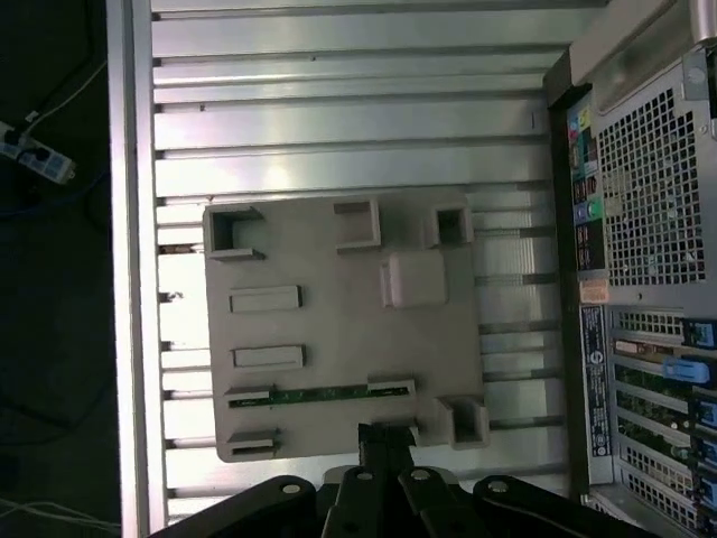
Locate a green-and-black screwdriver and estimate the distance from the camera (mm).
Green-and-black screwdriver not visible.
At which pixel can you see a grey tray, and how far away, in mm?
(x=337, y=325), 357 mm
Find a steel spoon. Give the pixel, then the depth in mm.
Not visible.
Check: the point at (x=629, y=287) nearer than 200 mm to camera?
Nope.
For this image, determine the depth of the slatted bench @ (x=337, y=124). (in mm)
370 mm.
